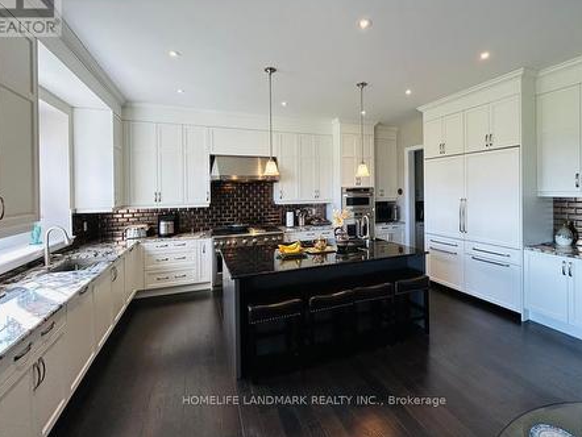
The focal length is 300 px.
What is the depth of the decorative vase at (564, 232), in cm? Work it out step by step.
Edge pixels: (566, 221), (566, 247)
Real size ≈ 29.7 cm
Size in pixels = 247 − 221 = 26 px
Distance from the camera = focal length × real size / size in pixels = 300 × 29.7 / 26 = 342.7 cm
